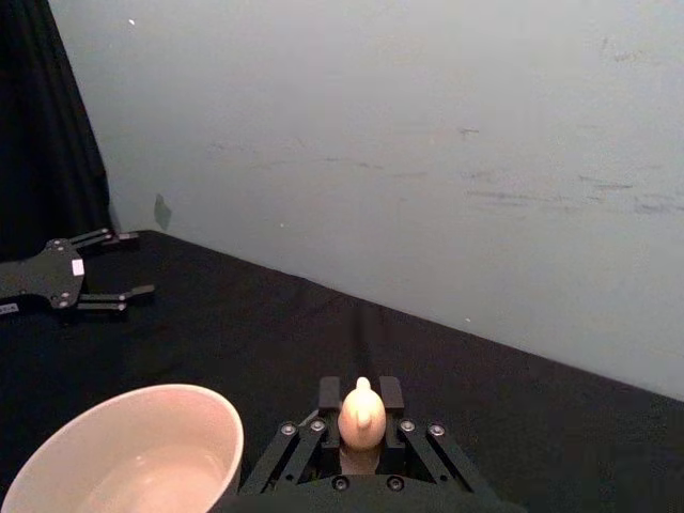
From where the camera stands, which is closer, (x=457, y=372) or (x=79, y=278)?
(x=79, y=278)

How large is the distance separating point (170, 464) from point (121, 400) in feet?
0.199

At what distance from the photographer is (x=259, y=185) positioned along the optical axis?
617 millimetres

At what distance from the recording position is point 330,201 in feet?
1.775

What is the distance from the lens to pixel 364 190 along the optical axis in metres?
0.501

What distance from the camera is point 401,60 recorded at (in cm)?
41.7

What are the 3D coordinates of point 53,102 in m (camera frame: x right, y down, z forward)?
(-0.569, -0.308, 0.830)

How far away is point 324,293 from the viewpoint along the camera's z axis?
22.39 inches

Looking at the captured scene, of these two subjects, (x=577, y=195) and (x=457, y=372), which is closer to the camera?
(x=577, y=195)

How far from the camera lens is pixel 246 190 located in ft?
2.095

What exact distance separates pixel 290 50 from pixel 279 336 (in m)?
0.336

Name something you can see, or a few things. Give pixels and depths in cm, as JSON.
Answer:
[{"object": "cup", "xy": [123, 454], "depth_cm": 30.2}]

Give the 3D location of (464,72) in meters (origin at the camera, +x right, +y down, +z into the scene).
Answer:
(0.114, -0.169, 0.383)

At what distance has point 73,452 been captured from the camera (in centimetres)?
27.8

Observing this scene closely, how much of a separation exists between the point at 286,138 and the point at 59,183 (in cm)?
61.3

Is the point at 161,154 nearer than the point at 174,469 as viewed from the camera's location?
No

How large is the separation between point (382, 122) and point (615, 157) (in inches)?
8.74

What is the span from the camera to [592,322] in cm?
39.1
